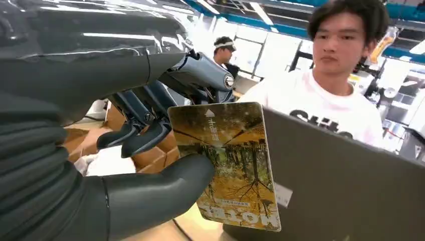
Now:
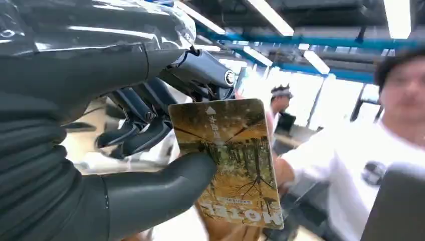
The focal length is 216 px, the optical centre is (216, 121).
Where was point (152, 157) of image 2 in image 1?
[88, 115]
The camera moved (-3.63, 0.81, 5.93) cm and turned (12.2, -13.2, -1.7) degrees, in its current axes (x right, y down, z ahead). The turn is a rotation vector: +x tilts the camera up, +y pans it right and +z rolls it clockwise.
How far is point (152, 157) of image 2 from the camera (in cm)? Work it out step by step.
Match in image 1: (88, 115)
Lens distortion: small
With the camera's turn undone = (88, 115) rotated by (-12.2, 13.2, 1.7) degrees = (146, 157)
Disparity in x = 146 - 152 = -6 px, too small to triangulate
Depth: about 61.3 cm
